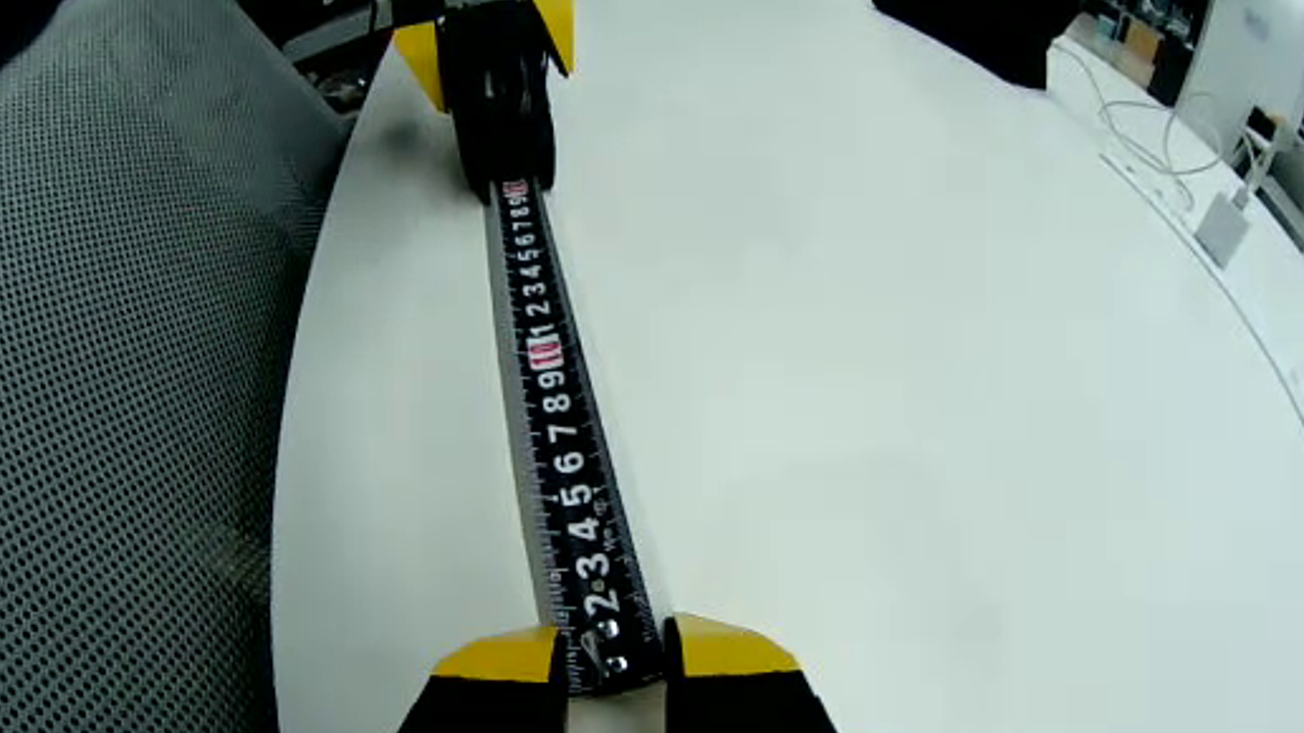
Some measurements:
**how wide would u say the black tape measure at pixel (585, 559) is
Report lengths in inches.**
Approximately 1.1in.

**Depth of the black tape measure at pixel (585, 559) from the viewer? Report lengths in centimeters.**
Approximately 13.3cm.

